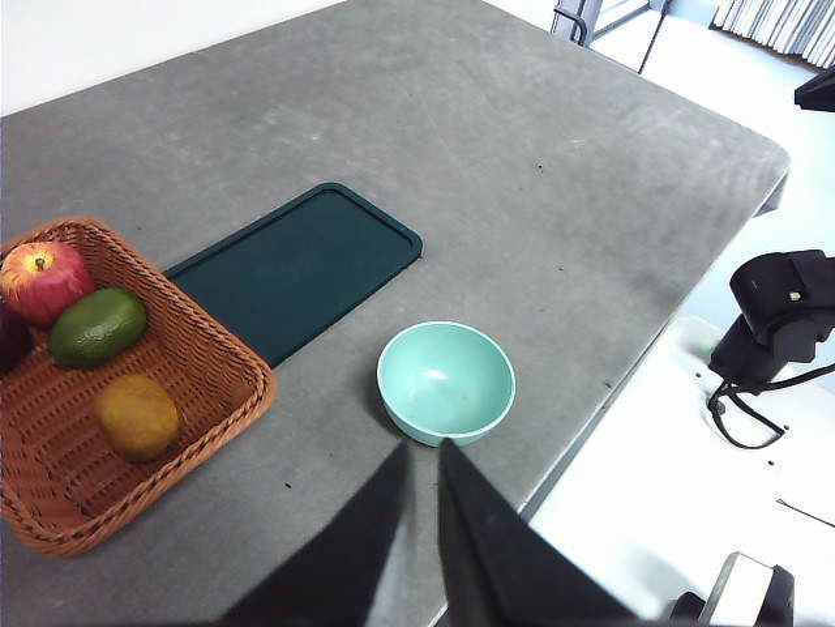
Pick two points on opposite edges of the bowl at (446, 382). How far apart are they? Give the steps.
Actual size ≈ 12.3 cm
Edges: (377, 384), (516, 384)
Size in the image = 516 - 377 = 139 px
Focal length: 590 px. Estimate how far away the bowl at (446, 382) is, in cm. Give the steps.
Depth = focal length * actual size / size in the image = 590 * 12.3 / 139 = 52.2 cm
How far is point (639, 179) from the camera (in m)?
0.83
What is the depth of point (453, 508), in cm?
9.5
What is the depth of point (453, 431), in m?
0.53
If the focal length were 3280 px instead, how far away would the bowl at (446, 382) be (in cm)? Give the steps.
Depth = focal length * actual size / size in the image = 3280 * 12.3 / 139 = 290.2 cm
